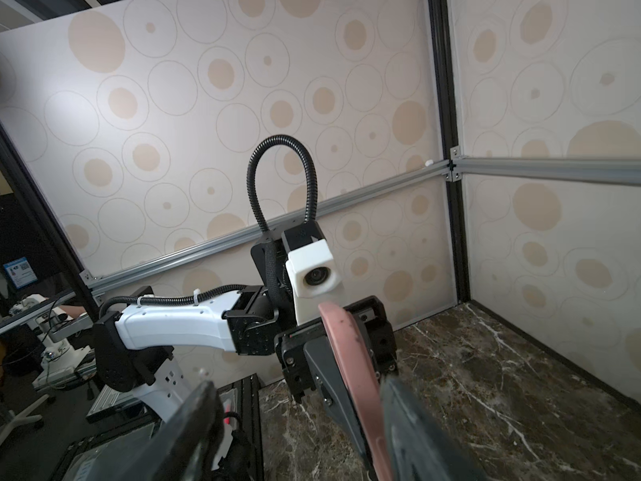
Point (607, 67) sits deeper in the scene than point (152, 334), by 112 millimeters.
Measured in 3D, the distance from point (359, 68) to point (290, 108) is 200 millimeters.
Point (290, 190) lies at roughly 712 millimeters from the camera.
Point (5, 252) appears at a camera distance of 613 millimeters.
